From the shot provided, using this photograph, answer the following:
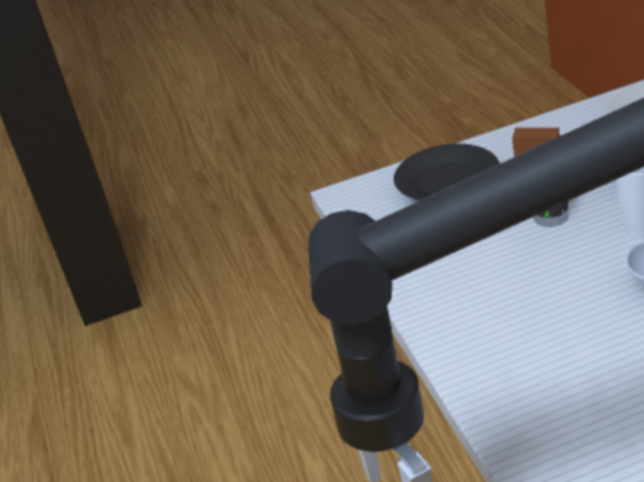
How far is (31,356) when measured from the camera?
2575 millimetres

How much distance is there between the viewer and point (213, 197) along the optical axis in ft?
9.75

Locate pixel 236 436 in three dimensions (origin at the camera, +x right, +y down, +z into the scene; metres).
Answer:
(-0.162, 0.373, 2.236)

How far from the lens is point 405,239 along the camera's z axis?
835mm

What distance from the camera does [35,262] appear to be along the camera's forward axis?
2881mm

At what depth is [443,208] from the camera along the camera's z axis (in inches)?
32.64

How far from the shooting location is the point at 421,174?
167.6cm

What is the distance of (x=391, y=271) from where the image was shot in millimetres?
845

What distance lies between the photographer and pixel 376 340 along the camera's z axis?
884 mm

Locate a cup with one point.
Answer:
(641,200)
